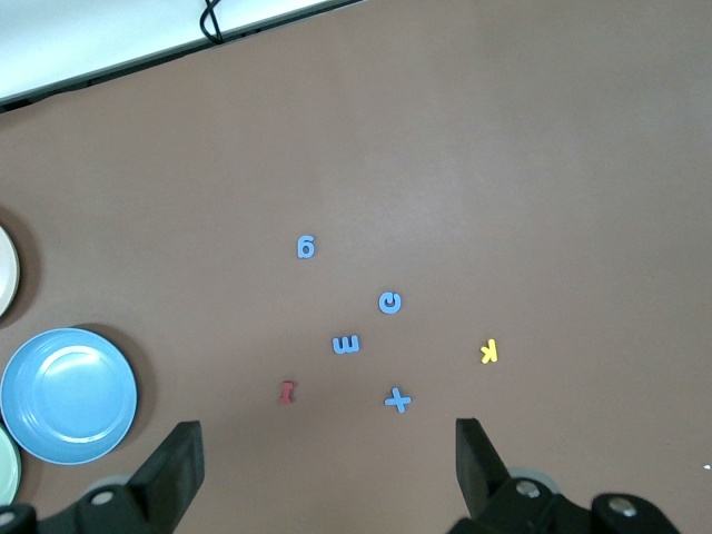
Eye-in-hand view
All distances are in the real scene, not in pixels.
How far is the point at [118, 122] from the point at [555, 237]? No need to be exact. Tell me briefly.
About 65 cm apart.
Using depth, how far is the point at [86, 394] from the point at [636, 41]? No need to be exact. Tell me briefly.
Around 94 cm, point to point.
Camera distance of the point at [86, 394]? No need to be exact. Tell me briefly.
Approximately 62 cm.
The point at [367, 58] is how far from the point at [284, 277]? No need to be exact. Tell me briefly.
Roughly 34 cm in a straight line.
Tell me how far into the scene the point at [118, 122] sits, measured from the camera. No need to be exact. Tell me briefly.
62 cm, roughly.
